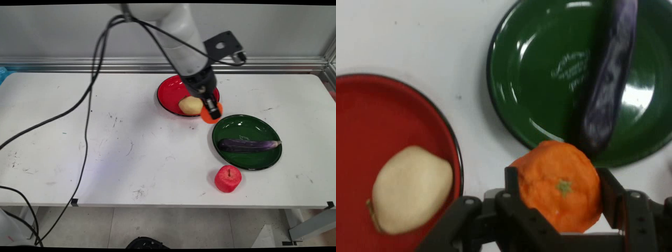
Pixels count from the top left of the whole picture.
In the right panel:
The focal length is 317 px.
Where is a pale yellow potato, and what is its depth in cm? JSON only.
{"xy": [409, 189], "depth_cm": 29.4}
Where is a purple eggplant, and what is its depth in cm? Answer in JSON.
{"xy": [606, 78], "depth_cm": 32.2}
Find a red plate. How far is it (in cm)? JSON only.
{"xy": [368, 131], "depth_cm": 37.1}
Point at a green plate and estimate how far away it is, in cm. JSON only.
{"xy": [546, 78], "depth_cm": 36.4}
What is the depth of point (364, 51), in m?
0.39
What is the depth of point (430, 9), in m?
0.40
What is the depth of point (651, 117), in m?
0.34
